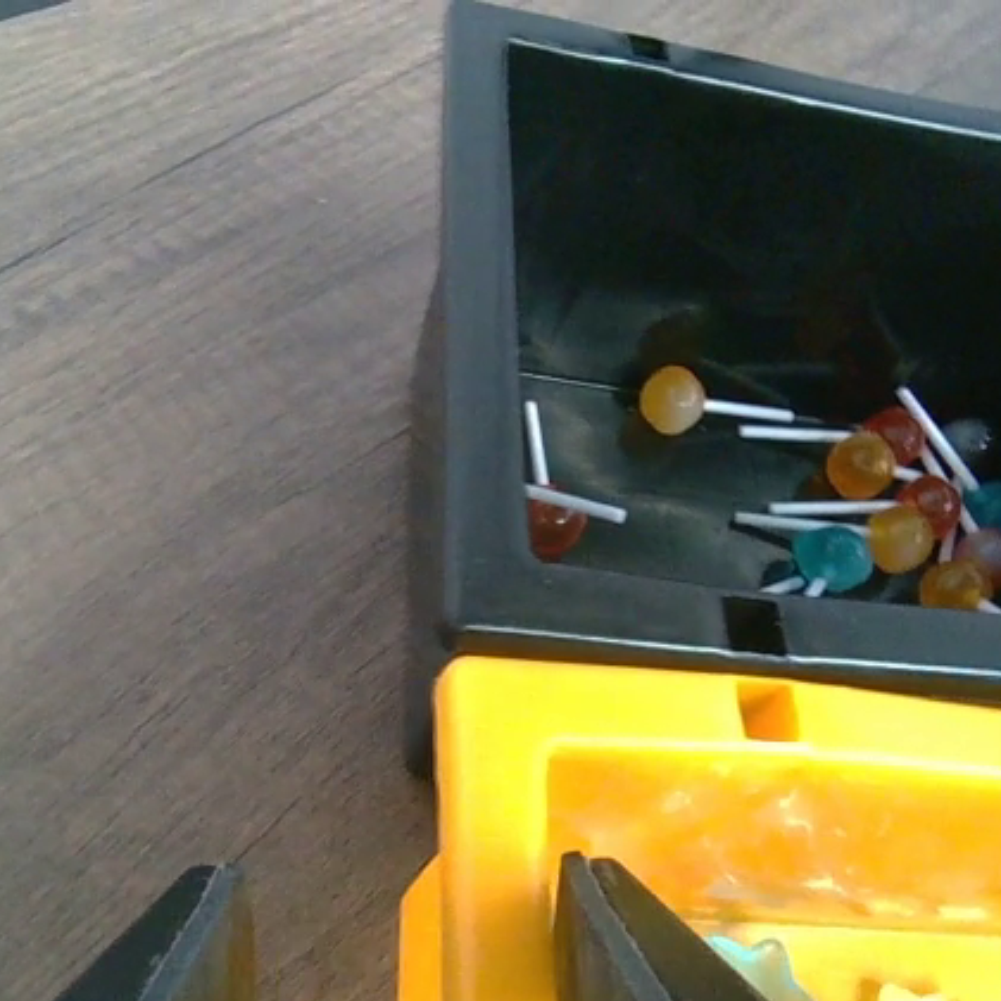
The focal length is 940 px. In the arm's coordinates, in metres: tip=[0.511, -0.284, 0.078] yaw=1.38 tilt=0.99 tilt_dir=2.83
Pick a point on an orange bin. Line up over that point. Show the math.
Orange bin: pixel (926, 845)
Going straight down, the gripper lands at: (405, 918)
Offset right in the image ≈ 0.071 m
Offset up in the image ≈ 0.013 m
Image right, in the arm's axes = (cos(yaw), sin(yaw)) = (cos(1.38), sin(1.38)) = (0.190, 0.982)
Image up, in the arm's axes = (-sin(yaw), cos(yaw)) = (-0.982, 0.190)
Move = offset right · image right + offset up · image up = 0.071 · (0.190, 0.982) + 0.013 · (-0.982, 0.190) = (0.001, 0.072) m
Goal = tip + move = (0.511, -0.284) + (0.001, 0.072) = (0.512, -0.212) m
Length of the move = √(0.001² + 0.072²) = 0.072 m
Lined up before the move (within 0.02 m)? 0.072 ≥ 0.02, so no
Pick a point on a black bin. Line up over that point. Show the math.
Black bin: pixel (657, 203)
Going straight down, the gripper lands at: (405, 918)
Offset right in the image ≈ 0.052 m
Offset up in the image ≈ 0.132 m
Image right, in the arm's axes = (cos(yaw), sin(yaw)) = (cos(1.38), sin(1.38)) = (0.190, 0.982)
Image up, in the arm's axes = (-sin(yaw), cos(yaw)) = (-0.982, 0.190)
Move = offset right · image right + offset up · image up = 0.052 · (0.190, 0.982) + 0.132 · (-0.982, 0.190) = (-0.120, 0.076) m
Goal = tip + move = (0.511, -0.284) + (-0.120, 0.076) = (0.391, -0.208) m
Length of the move = √((-0.120)² + 0.076²) = 0.142 m
Lined up before the move (within 0.02 m)? 0.142 ≥ 0.02, so no
